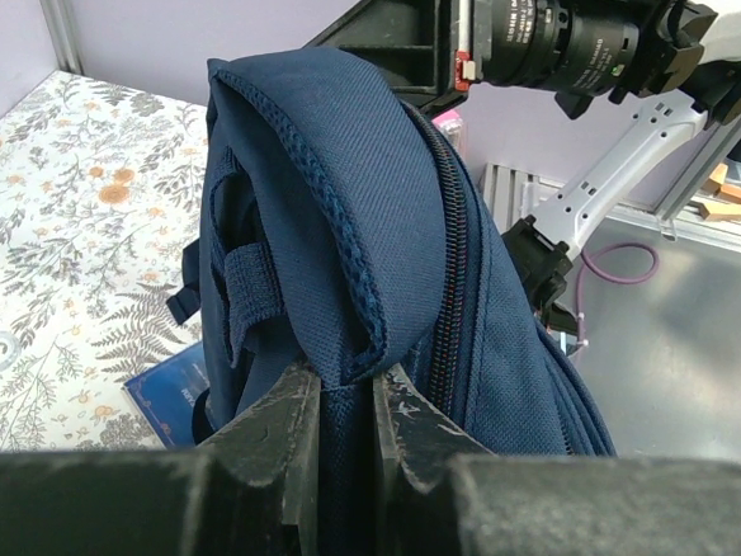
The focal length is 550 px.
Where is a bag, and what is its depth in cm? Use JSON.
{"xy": [349, 271], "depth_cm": 11.9}
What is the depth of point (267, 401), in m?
0.101
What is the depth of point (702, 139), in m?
0.799
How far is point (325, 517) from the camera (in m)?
0.111
